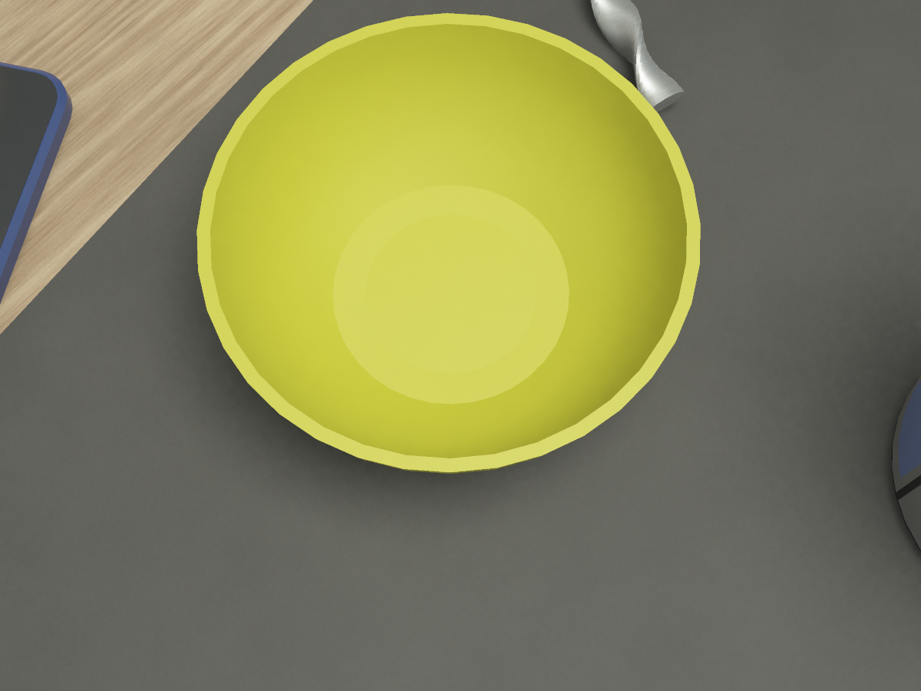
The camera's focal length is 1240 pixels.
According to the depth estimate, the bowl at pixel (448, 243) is 31.7 centimeters from the camera.
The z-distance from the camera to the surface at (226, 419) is 30.6 centimeters.
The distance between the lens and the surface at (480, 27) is 29.5 centimeters.
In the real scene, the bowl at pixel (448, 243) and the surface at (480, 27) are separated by 5.5 centimeters, point to point.
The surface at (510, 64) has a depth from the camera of 30.3 centimeters.
